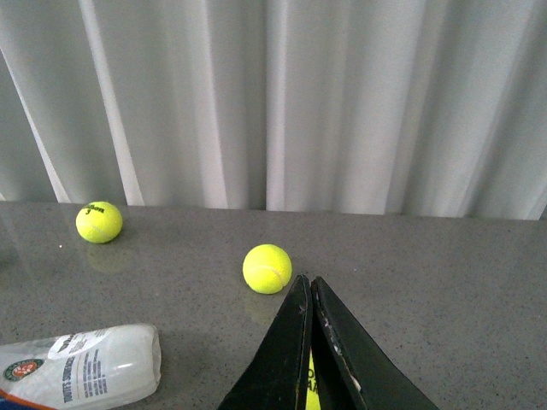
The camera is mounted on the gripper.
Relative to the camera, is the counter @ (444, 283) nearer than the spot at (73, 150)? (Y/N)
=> Y
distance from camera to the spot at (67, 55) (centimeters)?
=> ~55.6 centimeters
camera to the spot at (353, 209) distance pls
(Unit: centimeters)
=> ~68.3 centimeters
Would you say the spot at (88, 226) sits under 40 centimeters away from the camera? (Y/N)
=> N
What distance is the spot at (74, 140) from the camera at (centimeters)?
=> ~63.0 centimeters
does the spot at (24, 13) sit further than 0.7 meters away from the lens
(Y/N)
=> N
